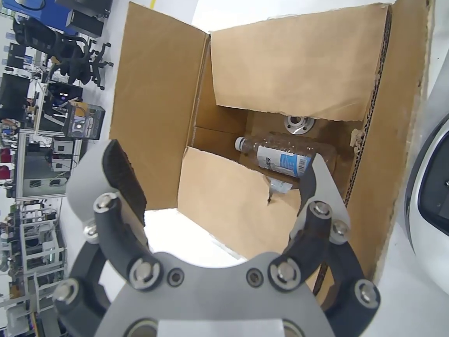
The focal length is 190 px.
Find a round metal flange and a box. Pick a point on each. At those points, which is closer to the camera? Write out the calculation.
Round metal flange: pixel (296, 125), depth ≈ 34.4 cm
Box: pixel (353, 67), depth ≈ 18.7 cm
Comparison: 18.7 < 34.4
Closer: box
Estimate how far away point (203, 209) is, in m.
0.292
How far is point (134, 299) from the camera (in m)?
0.058
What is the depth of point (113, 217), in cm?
7.4
